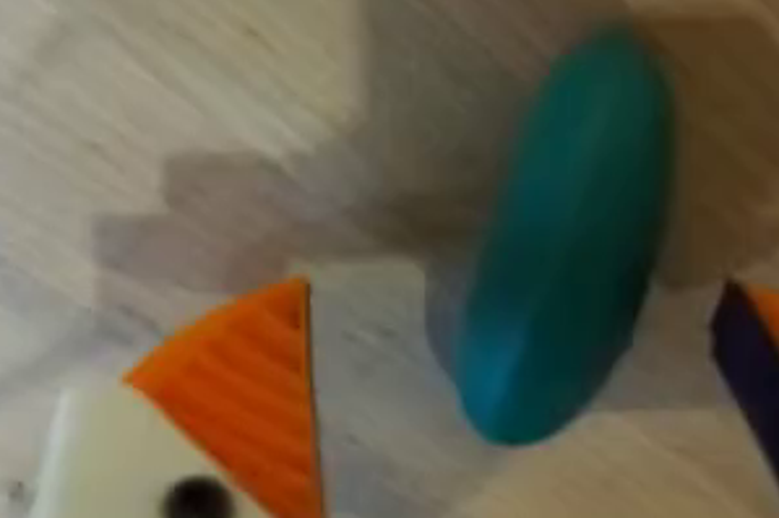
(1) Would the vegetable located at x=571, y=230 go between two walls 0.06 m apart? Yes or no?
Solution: Yes
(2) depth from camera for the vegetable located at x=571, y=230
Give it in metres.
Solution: Depth: 0.169 m.
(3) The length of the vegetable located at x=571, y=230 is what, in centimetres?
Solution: Looks like 8.5 cm.
